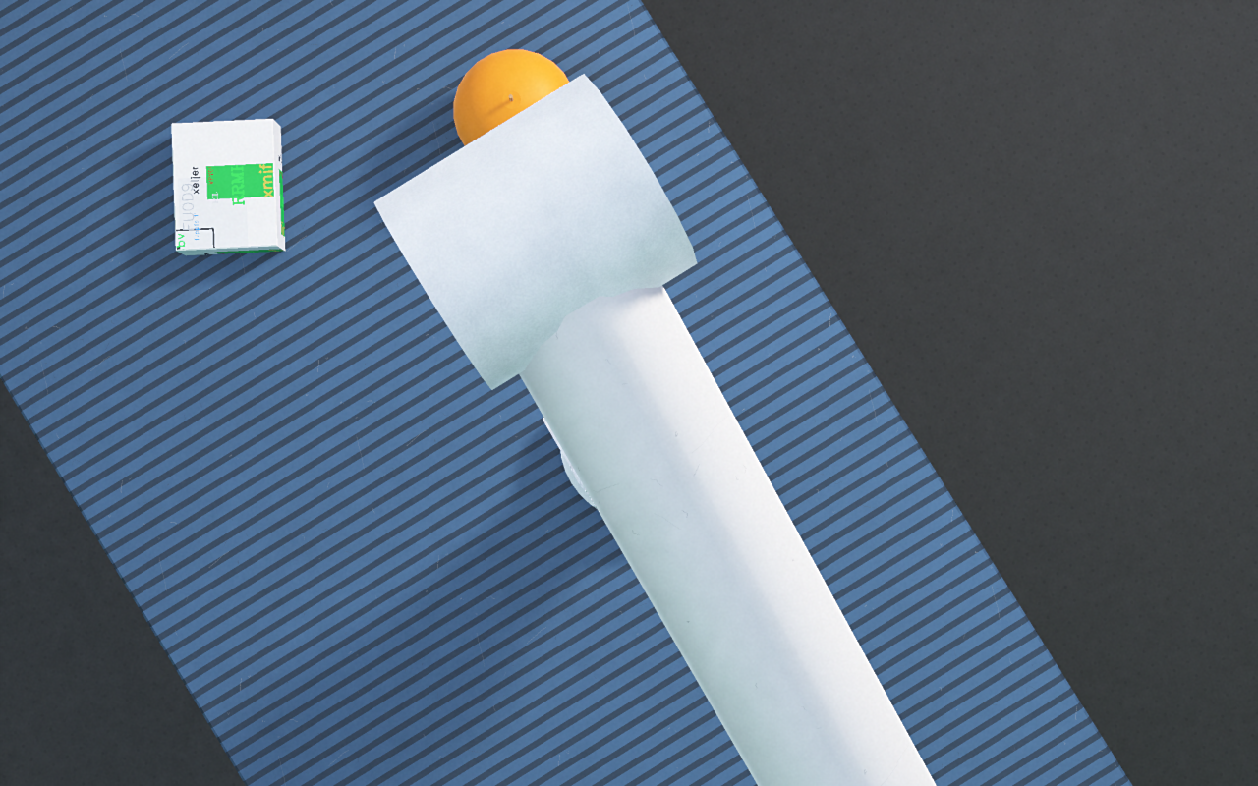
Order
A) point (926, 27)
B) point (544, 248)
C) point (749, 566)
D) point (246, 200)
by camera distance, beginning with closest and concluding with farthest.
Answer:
point (544, 248)
point (749, 566)
point (246, 200)
point (926, 27)

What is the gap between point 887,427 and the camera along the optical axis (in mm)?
1223

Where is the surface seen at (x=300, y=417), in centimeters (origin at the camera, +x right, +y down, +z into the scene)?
(-22.6, 1.7, 122.4)

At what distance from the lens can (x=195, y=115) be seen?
4.050ft

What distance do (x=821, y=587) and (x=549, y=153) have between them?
19.8 cm

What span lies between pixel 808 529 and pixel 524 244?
0.65m

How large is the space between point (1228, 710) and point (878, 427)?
33.31 inches

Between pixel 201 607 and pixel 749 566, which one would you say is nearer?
pixel 749 566

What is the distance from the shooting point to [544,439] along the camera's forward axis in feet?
4.01

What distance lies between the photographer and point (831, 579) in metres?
1.22

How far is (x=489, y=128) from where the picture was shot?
1.16 m

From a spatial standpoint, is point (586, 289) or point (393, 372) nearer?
point (586, 289)

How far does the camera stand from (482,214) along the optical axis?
1.992 feet

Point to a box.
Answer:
(228,187)

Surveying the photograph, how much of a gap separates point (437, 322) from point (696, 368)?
0.60 metres

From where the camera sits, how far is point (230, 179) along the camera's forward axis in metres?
1.20

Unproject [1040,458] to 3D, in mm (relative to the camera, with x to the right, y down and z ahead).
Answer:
(433, 69, 1879)

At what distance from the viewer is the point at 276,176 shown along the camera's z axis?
1210 mm
